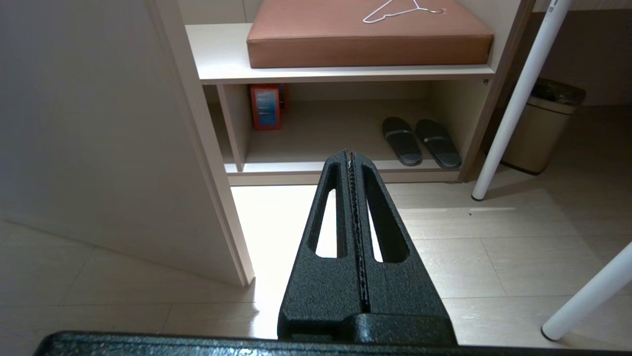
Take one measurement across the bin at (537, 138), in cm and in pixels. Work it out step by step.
Actual size ≈ 31.4 cm
Opposite edges: (523, 171), (563, 83)
Apparent size = √((563 − 523)² + (171 − 83)²) = 97 px
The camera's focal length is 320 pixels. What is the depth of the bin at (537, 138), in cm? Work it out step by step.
Distance from the camera = focal length × actual size / apparent size = 320 × 31.4 / 97 = 103.6 cm
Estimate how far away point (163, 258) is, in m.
0.894
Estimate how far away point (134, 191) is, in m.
0.702
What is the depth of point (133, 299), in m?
0.861
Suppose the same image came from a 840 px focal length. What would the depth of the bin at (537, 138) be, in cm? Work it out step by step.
Distance from the camera = focal length × actual size / apparent size = 840 × 31.4 / 97 = 271.9 cm
